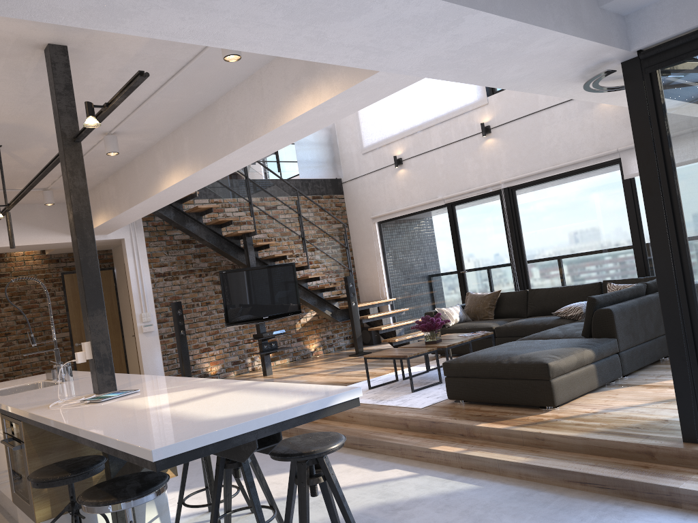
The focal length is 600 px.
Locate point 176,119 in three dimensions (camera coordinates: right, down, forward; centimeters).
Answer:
(-143, -126, 503)

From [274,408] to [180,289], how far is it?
6.78m

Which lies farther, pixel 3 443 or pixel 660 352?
pixel 660 352

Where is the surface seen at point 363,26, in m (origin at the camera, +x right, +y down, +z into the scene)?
(0.06, -0.92, 2.27)

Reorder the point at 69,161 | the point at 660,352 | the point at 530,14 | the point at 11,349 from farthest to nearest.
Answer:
the point at 11,349, the point at 660,352, the point at 69,161, the point at 530,14

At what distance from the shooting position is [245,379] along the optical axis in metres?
8.34

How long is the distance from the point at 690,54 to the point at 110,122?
4.04 m

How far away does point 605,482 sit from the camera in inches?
125

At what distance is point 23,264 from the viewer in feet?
29.3

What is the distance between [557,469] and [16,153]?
4982mm

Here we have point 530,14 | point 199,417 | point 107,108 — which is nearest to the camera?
point 199,417

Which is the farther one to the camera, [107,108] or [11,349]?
[11,349]

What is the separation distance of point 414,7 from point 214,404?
168 centimetres

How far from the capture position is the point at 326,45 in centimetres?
240

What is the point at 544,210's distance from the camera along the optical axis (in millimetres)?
7779

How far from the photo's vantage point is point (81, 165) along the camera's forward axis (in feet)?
11.1

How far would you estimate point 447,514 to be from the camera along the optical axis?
323 centimetres

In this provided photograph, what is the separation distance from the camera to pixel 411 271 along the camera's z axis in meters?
9.69

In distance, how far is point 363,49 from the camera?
8.20 feet

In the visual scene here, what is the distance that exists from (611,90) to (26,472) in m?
3.95

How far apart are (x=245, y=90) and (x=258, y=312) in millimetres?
4334

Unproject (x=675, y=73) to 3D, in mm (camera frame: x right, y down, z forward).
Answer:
(1663, -1007, 3076)

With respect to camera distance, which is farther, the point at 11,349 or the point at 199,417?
the point at 11,349
